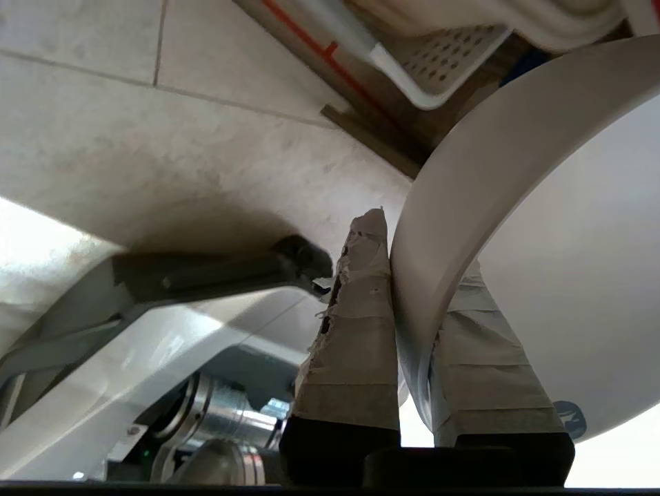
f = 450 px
The depth of the surface at 138,430 is 55.2 cm.
A string stretched from the surface at 602,331 to the surface at 407,36 would measure 40.8 cm.
The distance from the surface at 34,148 to the surface at 262,190 is 28.4 cm.
